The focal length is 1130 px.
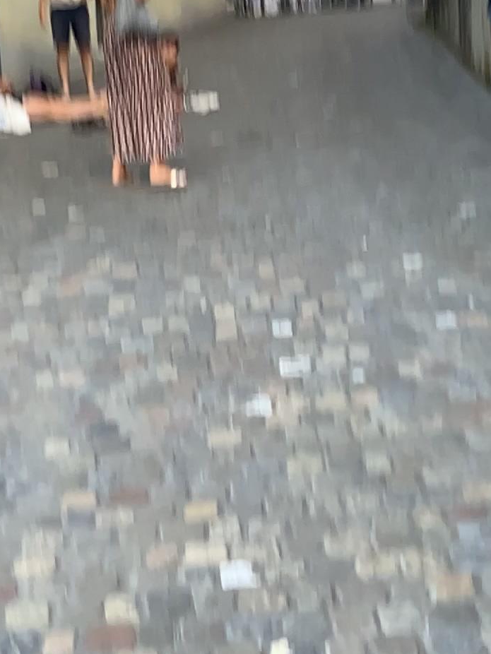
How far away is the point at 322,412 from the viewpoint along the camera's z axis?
3.30 m

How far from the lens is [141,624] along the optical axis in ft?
7.72

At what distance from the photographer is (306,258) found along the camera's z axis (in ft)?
14.8

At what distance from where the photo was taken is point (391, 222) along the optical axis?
4.94 metres

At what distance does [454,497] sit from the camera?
9.22 feet

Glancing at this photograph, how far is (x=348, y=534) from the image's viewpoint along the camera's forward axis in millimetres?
2673

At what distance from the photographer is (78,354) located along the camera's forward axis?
3.76m

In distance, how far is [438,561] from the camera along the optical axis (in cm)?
254

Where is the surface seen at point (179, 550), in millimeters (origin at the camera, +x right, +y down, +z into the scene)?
(-152, 504, 2624)

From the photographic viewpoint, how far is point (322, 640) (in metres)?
2.29
